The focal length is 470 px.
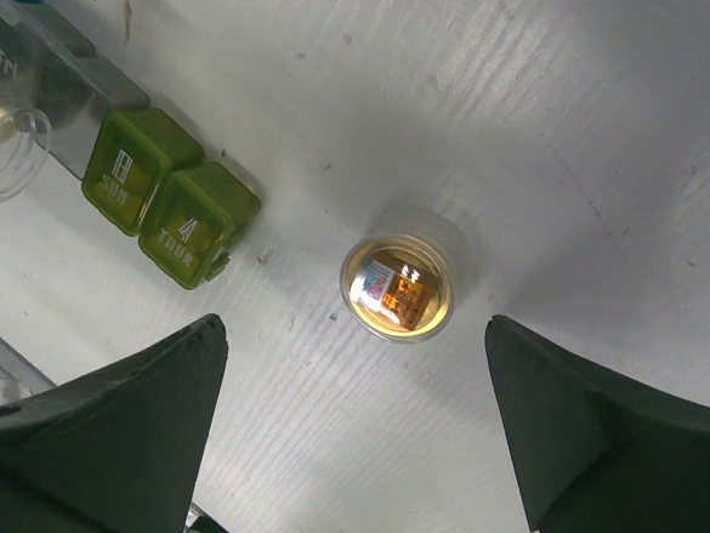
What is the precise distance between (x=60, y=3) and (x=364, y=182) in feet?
0.447

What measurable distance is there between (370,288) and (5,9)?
155 millimetres

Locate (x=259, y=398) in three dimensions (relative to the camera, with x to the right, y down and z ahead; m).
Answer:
(-0.045, 0.063, 0.224)

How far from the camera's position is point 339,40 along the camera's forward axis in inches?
5.61

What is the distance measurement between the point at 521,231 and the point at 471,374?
0.058 meters

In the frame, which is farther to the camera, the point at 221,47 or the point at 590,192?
the point at 221,47

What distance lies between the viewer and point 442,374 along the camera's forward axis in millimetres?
176

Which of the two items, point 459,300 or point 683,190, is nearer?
point 683,190

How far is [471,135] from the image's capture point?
0.138 m

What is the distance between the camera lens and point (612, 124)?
123 millimetres

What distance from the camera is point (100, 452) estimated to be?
7.7 cm

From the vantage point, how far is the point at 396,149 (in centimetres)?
14.9

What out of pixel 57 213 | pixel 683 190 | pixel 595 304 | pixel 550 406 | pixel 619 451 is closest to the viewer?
pixel 619 451

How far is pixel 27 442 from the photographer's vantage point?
0.199 ft

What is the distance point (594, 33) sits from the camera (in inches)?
4.58

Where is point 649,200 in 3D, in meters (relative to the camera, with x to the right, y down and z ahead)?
(0.080, -0.018, 0.126)

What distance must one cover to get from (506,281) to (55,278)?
0.758 feet

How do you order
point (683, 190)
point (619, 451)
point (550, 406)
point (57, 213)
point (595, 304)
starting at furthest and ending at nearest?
point (57, 213) → point (595, 304) → point (683, 190) → point (550, 406) → point (619, 451)

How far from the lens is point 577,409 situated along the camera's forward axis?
0.088m

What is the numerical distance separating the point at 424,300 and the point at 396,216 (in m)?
0.030

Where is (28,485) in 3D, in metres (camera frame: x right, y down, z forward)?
(-0.042, 0.028, 0.061)

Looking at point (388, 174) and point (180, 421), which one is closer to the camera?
point (180, 421)

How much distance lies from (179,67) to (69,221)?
10.7cm
